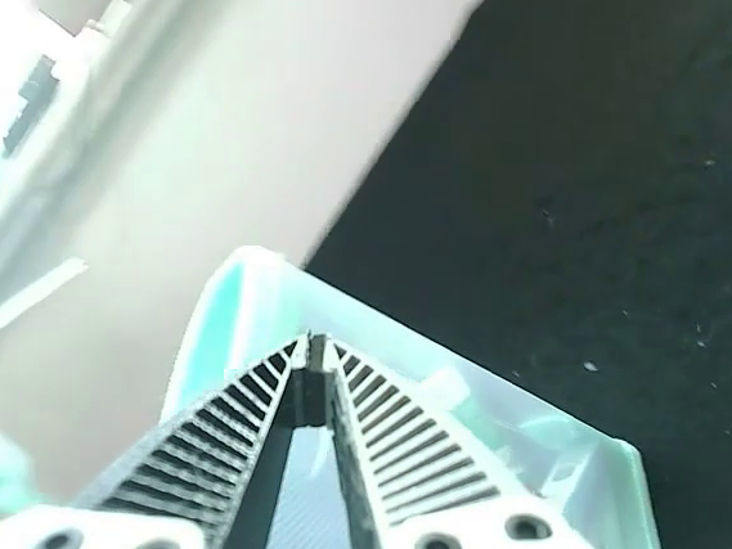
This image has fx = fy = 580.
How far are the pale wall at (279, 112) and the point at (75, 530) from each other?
roughly 58 cm

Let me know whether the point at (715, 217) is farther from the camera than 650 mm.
no

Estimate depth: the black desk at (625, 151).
roughly 37 cm

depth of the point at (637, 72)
roughly 39 cm

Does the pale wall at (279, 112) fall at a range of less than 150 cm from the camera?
yes

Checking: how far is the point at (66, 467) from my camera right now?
roughly 67 cm

